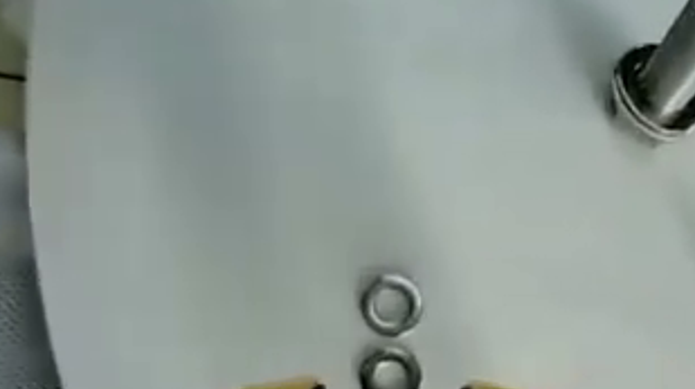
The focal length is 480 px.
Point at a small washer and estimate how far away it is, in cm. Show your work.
Position in the image: (385, 284)
Edges: (391, 273), (391, 336)
Size in the image = 336 − 273 = 63 px
True size ≈ 2.0 cm
Depth = focal length × true size ÷ size in the image = 480 × 2.0 ÷ 63 = 15.2 cm
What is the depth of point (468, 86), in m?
0.170
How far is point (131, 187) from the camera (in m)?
0.173
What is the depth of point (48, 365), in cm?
15.9
